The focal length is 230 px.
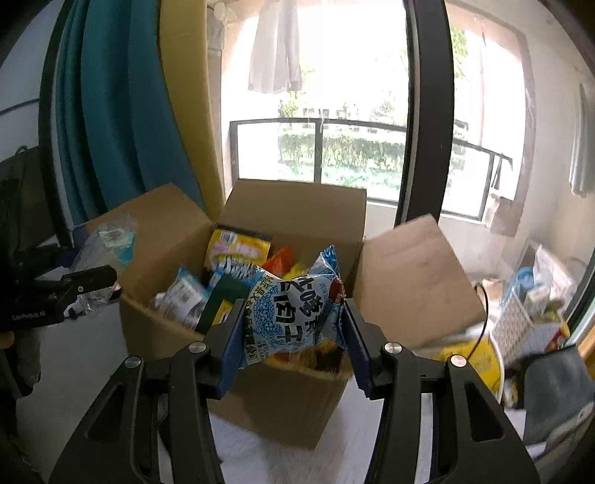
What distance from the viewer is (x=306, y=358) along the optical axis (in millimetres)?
226

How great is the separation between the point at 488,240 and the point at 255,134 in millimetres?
2231

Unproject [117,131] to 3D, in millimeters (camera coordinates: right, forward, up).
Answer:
(-363, 322, 229)

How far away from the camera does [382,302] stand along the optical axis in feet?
0.684

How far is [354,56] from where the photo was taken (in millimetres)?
1272

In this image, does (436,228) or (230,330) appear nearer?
(230,330)

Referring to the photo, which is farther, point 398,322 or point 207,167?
point 207,167

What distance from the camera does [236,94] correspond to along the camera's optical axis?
5.339ft

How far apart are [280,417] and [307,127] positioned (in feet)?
5.999

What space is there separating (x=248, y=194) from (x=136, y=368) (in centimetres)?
40.1

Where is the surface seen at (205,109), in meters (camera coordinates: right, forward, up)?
(-0.152, 0.319, 0.227)

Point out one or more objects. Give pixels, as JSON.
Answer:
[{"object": "white basket", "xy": [528, 320]}]

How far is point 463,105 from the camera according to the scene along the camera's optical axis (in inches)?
53.95

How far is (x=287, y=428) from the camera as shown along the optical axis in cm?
17.0

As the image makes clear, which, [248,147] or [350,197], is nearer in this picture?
[350,197]

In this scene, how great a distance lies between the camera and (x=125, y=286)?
227 mm

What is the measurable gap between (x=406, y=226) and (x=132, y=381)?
1.086 ft

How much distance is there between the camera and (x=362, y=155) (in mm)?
1640
